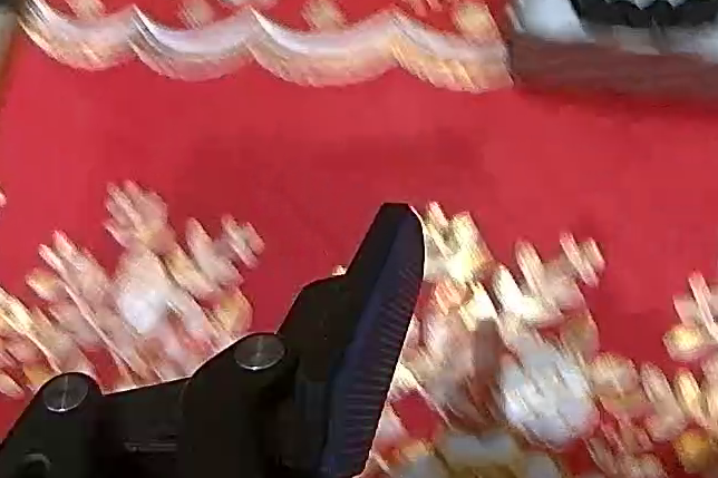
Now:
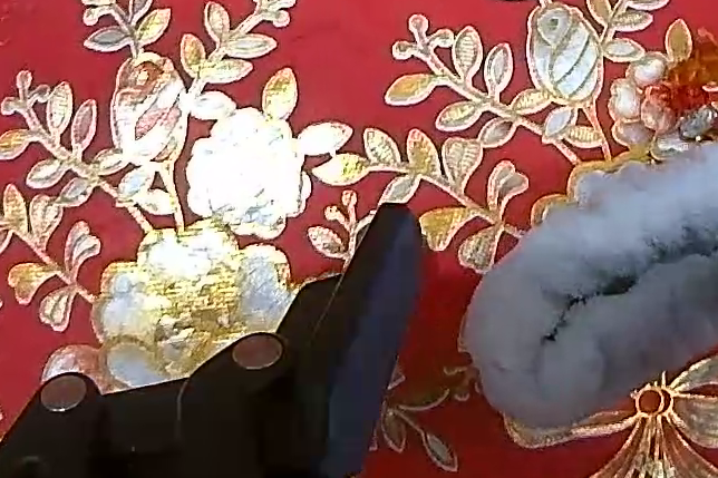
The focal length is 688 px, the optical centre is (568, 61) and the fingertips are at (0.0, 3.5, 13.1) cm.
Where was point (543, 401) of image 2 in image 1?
out of view
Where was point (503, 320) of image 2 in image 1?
out of view
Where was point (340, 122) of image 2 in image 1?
[628, 363]
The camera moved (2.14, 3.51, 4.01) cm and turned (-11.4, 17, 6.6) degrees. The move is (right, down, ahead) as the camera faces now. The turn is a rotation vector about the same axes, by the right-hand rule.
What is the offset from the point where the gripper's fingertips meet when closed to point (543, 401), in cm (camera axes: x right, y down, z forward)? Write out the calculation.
Match in image 1: out of view, so can't triangulate
Depth: about 11.5 cm
Right of the camera: about -0.5 cm
Down from the camera: about 6.2 cm
From the fingertips = (right, down, depth) - fingertips = (-0.5, 6.2, 11.5) - (0.0, 3.5, 13.1) = (-0.5, 2.7, -1.6) cm
Between the fingers? no
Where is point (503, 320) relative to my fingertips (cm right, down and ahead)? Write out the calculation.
Match in image 1: out of view, so can't triangulate
Depth: about 11.7 cm
Right of the camera: about -1.2 cm
Down from the camera: about 4.7 cm
From the fingertips = (right, down, depth) - fingertips = (-1.2, 4.7, 11.7) - (0.0, 3.5, 13.1) = (-1.2, 1.2, -1.4) cm
Between the fingers? yes
